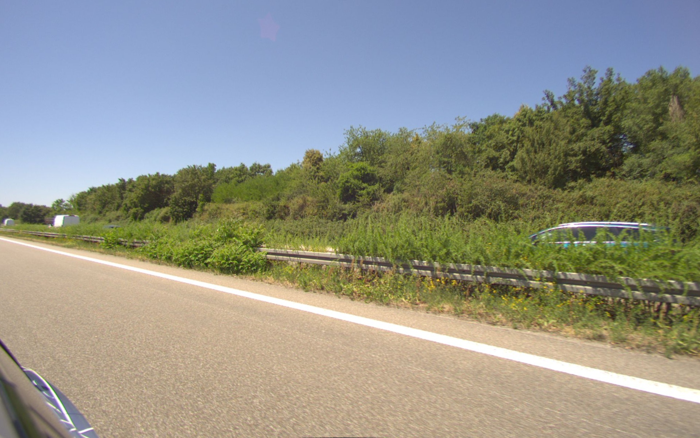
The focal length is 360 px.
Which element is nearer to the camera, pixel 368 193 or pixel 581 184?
pixel 581 184

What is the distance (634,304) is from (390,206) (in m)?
30.5

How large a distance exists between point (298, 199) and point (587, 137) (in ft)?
102

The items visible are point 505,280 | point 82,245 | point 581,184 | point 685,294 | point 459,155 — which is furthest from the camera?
point 459,155

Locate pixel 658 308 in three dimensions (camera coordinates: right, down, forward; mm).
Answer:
(4442, 1246, 5145)

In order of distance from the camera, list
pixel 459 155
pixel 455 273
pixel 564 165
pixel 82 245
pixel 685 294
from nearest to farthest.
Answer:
pixel 685 294 < pixel 455 273 < pixel 82 245 < pixel 564 165 < pixel 459 155

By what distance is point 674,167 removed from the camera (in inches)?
910

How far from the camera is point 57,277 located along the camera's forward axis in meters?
10.2

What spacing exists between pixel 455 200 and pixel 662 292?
2750 centimetres

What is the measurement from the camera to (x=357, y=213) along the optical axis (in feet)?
129

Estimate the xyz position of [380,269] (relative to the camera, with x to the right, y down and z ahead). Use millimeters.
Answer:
(793, 1125, 8135)

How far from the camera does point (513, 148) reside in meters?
35.8

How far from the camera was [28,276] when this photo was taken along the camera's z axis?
406 inches

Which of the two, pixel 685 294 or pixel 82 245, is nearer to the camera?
pixel 685 294

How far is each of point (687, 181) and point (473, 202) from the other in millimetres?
13107

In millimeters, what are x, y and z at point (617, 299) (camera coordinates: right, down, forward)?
(4115, 1200, 5486)

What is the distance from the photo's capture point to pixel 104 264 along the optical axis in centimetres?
1369

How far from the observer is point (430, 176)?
32.9 meters

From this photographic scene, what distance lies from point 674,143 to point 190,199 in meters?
65.2

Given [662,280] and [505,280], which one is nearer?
[662,280]

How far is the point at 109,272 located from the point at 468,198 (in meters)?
26.2

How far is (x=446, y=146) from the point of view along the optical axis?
34.9 m

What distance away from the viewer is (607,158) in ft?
91.2
